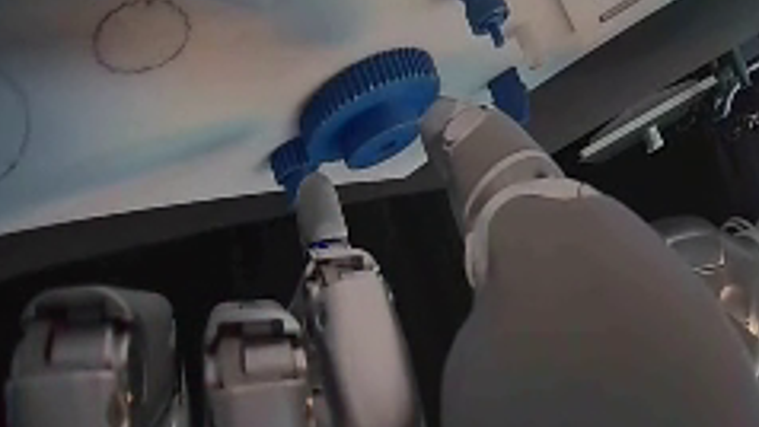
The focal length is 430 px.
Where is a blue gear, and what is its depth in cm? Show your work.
Pixel: (365, 116)
Endpoints: (303, 145), (437, 78)
Span in pixels = sqrt((437 - 303)**2 + (145 - 78)**2) = 150 px
Real span ~ 5.7 cm
Depth = focal length * real span / span in pixels = 430 * 5.7 / 150 = 16.3 cm
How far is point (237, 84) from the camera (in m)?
0.123
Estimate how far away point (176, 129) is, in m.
0.126
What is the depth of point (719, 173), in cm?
200.9
